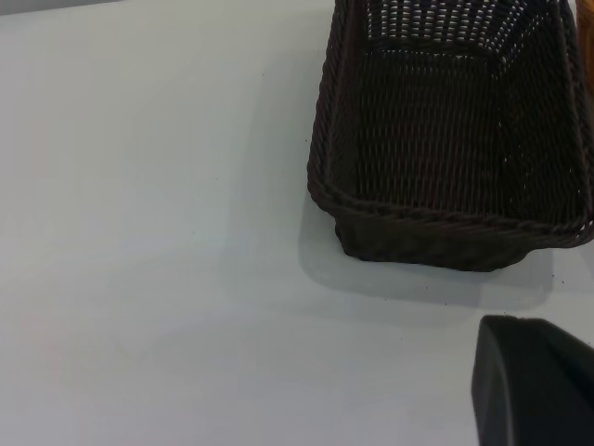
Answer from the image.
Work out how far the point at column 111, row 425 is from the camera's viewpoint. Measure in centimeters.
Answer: It's roughly 40.3cm from the lens.
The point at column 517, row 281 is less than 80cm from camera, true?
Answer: Yes.
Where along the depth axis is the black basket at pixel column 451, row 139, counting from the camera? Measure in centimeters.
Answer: Around 53.2cm.
